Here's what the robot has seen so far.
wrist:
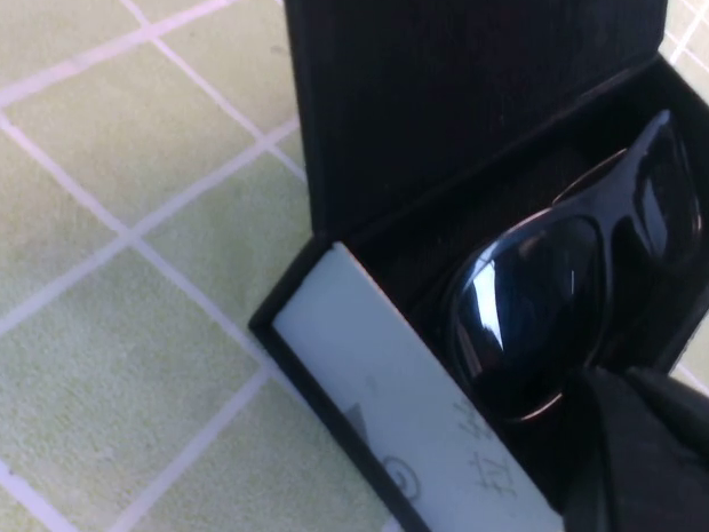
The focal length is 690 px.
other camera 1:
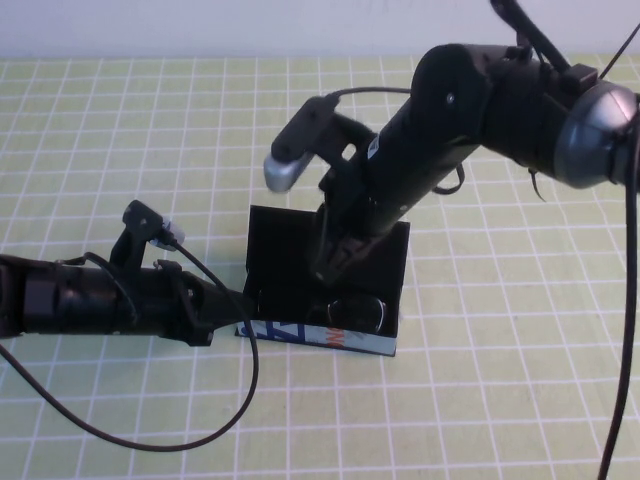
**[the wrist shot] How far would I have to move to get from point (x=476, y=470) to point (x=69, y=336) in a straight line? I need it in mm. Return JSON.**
{"estimate_mm": 76}

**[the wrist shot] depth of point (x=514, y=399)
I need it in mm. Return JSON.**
{"estimate_mm": 136}

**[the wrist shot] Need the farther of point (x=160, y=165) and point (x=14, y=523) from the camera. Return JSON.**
{"estimate": "point (x=160, y=165)"}

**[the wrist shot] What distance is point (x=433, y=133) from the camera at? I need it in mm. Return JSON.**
{"estimate_mm": 132}

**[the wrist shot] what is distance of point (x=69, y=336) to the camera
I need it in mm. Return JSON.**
{"estimate_mm": 125}

